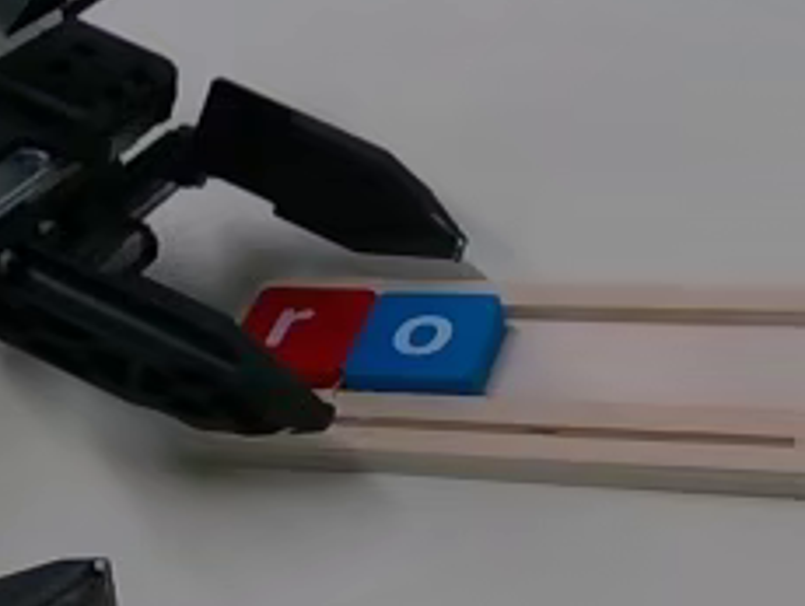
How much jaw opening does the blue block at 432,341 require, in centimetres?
3.2 centimetres
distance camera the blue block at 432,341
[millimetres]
303 millimetres
